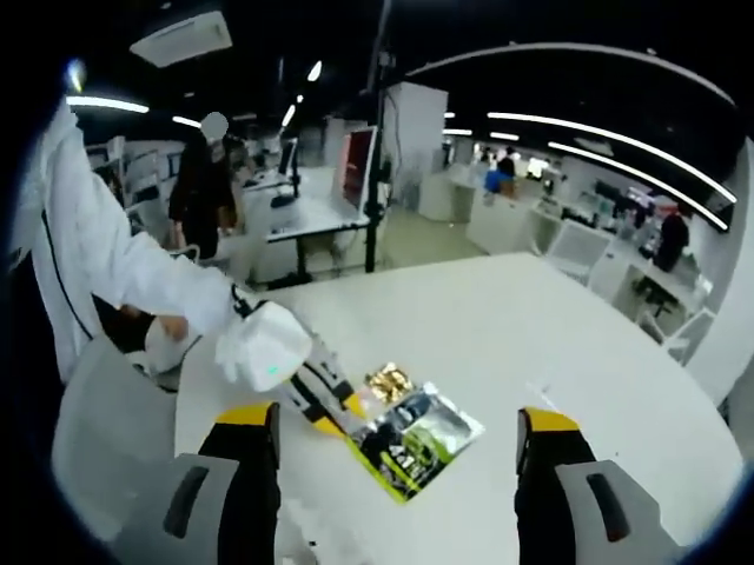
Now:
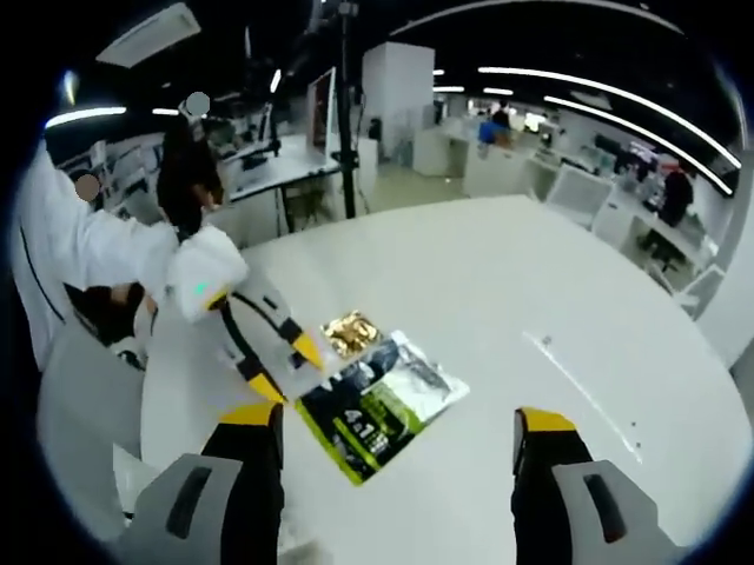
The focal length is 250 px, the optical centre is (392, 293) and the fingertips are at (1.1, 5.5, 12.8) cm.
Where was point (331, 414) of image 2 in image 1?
[378, 449]
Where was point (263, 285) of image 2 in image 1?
[321, 352]
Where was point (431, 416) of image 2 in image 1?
[458, 450]
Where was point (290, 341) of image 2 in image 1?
[342, 398]
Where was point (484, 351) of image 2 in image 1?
[497, 399]
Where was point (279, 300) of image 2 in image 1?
[333, 364]
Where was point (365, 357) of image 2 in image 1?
[403, 403]
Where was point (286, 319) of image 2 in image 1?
[341, 382]
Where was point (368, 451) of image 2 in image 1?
[409, 477]
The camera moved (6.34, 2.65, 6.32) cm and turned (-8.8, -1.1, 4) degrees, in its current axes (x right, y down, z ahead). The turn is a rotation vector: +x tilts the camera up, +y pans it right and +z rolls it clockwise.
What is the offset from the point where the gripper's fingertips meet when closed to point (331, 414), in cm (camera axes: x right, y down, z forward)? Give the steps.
Same point in image 1: (378, 449)
Lens distortion: too large to triangulate
Depth ≈ 23.4 cm
Right of the camera ≈ -6.3 cm
Down from the camera ≈ 12.7 cm
From the fingertips = (right, down, depth) − fingertips = (-6.3, 12.7, 23.4) − (1.1, 5.5, 12.8) = (-7.4, 7.2, 10.6) cm
Between the fingers? no
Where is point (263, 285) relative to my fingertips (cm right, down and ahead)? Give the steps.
Same point in image 1: (321, 352)
Lens distortion: too large to triangulate
Depth ≈ 22.4 cm
Right of the camera ≈ -12.8 cm
Down from the camera ≈ -0.8 cm
From the fingertips = (right, down, depth) − fingertips = (-12.8, -0.8, 22.4) − (1.1, 5.5, 12.8) = (-13.9, -6.3, 9.6) cm
Between the fingers? no
